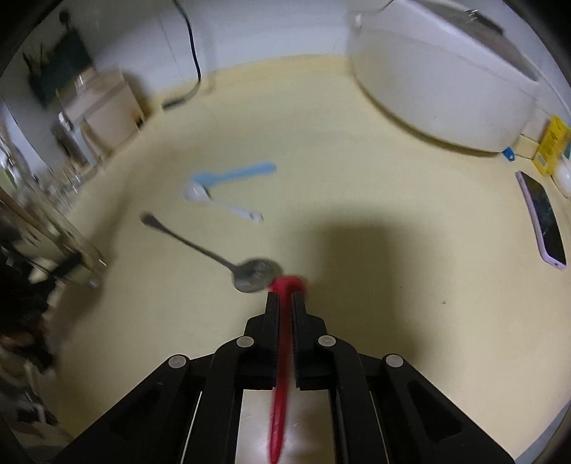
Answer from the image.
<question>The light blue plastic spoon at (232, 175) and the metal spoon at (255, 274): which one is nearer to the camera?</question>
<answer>the metal spoon</answer>
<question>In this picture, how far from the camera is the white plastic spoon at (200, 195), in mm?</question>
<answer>about 245 mm</answer>
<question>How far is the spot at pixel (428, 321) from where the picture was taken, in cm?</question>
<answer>about 14.0 cm</answer>
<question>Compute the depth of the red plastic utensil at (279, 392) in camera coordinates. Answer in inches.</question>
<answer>about 5.2 in</answer>
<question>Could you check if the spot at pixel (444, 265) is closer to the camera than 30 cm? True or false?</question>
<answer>true</answer>
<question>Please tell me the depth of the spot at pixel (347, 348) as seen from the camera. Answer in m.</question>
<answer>about 0.073 m</answer>
